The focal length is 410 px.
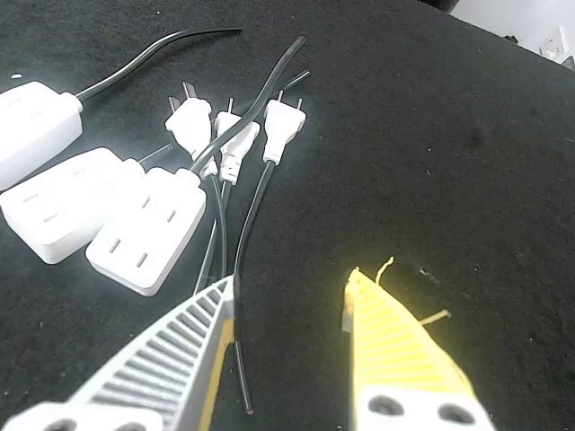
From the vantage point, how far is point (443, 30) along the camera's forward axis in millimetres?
349

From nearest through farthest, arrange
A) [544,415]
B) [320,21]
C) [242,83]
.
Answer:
[544,415], [242,83], [320,21]

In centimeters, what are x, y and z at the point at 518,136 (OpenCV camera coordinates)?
(17.8, -5.5, 30.4)

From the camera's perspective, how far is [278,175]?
226 millimetres

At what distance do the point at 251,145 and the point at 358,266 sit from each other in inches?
3.45

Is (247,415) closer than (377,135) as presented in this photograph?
Yes

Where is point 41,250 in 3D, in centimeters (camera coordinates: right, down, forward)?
(-9.1, 1.5, 16.0)

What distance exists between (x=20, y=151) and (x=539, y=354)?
26.9 cm

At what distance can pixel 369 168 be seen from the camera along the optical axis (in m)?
0.248

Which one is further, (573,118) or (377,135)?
(573,118)

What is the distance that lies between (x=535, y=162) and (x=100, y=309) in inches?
11.64

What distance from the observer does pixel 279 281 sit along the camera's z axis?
0.641 feet

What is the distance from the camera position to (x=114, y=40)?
0.786ft

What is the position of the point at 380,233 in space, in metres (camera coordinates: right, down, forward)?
(0.057, 0.013, 0.226)

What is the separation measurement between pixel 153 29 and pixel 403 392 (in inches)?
9.83

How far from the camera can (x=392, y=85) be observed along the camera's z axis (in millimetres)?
292

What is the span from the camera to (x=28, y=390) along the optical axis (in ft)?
0.485

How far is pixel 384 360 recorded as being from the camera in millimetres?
92

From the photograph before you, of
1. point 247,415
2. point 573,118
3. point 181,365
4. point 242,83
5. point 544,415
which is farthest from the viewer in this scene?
point 573,118

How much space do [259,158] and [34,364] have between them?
139mm

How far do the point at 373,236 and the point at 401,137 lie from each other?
0.082m

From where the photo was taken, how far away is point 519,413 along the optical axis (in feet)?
0.644
